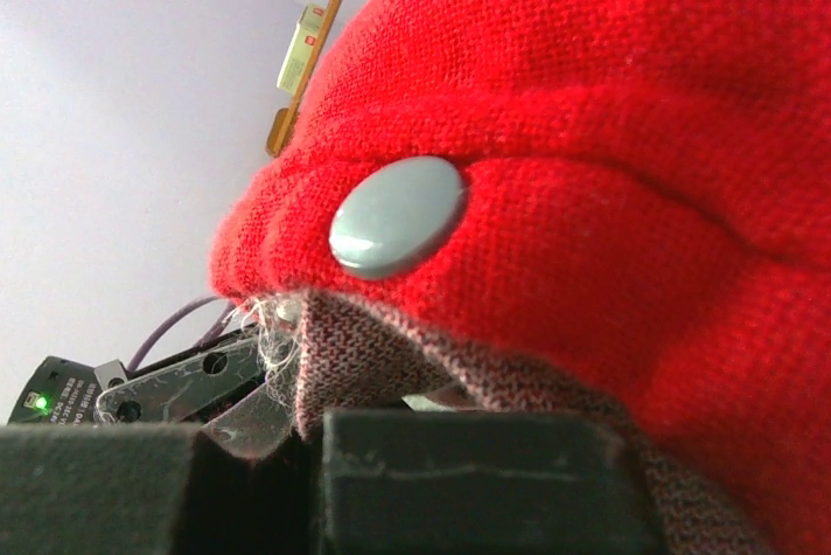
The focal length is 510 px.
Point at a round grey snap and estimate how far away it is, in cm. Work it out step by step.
Location: (396, 215)
Edges: (338, 263), (458, 170)
Apparent size = √((458 - 338)² + (263 - 170)²) = 152 px
True size ≈ 1.9 cm
Depth = focal length × true size / apparent size = 510 × 1.9 / 152 = 6.4 cm
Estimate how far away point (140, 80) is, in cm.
82.8
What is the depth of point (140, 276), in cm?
79.8
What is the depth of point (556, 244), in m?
0.057
